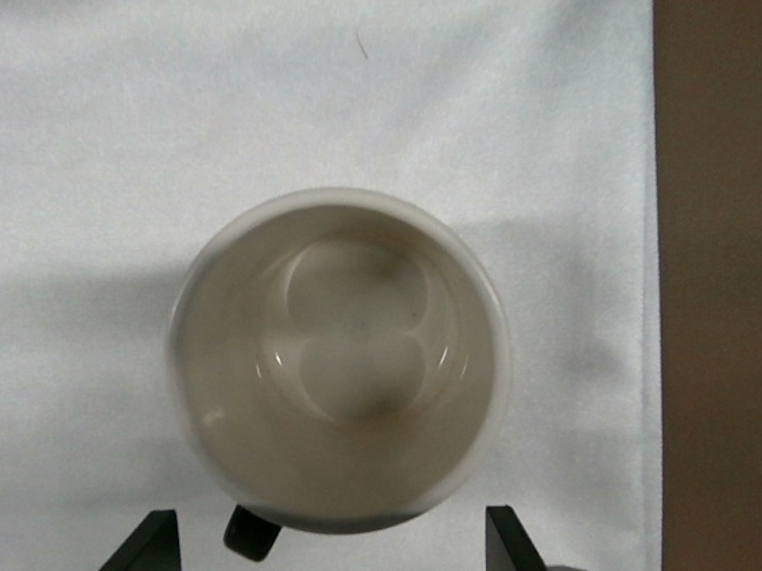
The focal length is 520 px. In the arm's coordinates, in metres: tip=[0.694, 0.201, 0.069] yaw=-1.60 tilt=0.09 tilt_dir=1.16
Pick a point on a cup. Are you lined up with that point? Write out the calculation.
Cup: at (339, 340)
Spot straight below the gripper: (336, 506)
Gap right in the image ≈ -0.005 m
Gap up in the image ≈ 0.049 m
Image right, in the arm's axes = (cos(yaw), sin(yaw)) = (cos(-1.60), sin(-1.60)) = (-0.029, -1.000)
Image up, in the arm's axes = (-sin(yaw), cos(yaw)) = (1.000, -0.029)
Move = gap right × image right + gap up × image up = -0.005 × (-0.029, -1.000) + 0.049 × (1.000, -0.029) = (0.049, 0.004) m
Goal = tip + move = (0.694, 0.201) + (0.049, 0.004) = (0.743, 0.205) m
Length of the move = √(0.049² + 0.004²) = 0.049 m
Lined up (within 0.02 m)? 0.049 ≥ 0.02, so no
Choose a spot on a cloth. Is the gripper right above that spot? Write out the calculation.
Cloth: at (109, 131)
Spot straight below the gripper: (336, 506)
Gap right in the image ≈ -0.105 m
Gap up in the image ≈ 0.141 m
Image right, in the arm's axes = (cos(yaw), sin(yaw)) = (cos(-1.60), sin(-1.60)) = (-0.029, -1.000)
Image up, in the arm's axes = (-sin(yaw), cos(yaw)) = (1.000, -0.029)
Move = gap right × image right + gap up × image up = -0.105 × (-0.029, -1.000) + 0.141 × (1.000, -0.029) = (0.144, 0.101) m
Goal = tip + move = (0.694, 0.201) + (0.144, 0.101) = (0.838, 0.302) m
Length of the move = √(0.144² + 0.101²) = 0.176 m
Lined up (within 0.02 m)? 0.176 ≥ 0.02, so no
